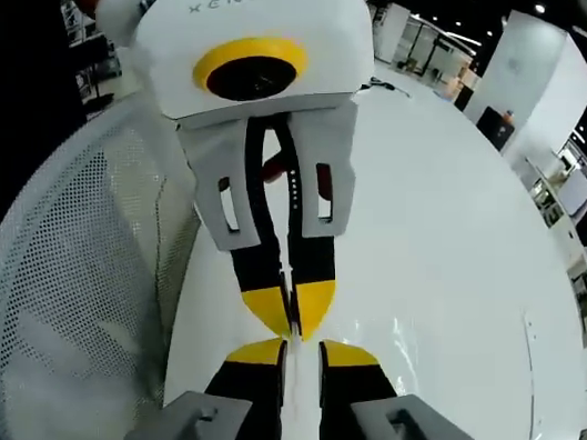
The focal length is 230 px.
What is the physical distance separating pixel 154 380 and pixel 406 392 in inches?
10.45

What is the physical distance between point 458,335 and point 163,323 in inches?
14.38

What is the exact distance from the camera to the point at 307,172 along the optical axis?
10.8cm

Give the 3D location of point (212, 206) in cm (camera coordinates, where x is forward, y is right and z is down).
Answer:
(11.4, -4.1, -0.7)

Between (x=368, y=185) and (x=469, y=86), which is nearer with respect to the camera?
(x=368, y=185)

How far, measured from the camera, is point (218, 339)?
7.51 inches

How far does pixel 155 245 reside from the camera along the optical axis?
0.22 m

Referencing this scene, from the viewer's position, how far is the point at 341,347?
9.4cm

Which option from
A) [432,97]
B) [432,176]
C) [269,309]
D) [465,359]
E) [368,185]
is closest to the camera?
[269,309]

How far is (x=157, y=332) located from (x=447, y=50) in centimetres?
662.7

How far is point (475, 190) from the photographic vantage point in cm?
48.0

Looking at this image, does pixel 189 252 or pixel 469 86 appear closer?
pixel 189 252

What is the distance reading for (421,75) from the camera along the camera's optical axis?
4.50 metres

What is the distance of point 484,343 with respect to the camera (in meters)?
0.22

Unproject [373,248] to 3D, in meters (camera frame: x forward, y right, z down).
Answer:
(0.293, 0.105, 0.037)

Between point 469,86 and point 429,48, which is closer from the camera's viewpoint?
point 469,86

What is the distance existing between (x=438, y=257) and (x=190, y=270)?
34.3 cm

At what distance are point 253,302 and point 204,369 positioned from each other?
10.9cm

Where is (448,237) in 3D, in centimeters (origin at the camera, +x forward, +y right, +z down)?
(34.1, 26.9, 2.8)

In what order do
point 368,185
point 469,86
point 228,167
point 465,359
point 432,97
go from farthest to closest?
point 469,86 → point 432,97 → point 368,185 → point 465,359 → point 228,167

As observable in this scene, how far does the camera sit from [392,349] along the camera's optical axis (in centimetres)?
21.2

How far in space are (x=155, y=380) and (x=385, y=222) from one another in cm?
35.7

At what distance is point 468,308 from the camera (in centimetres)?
25.8
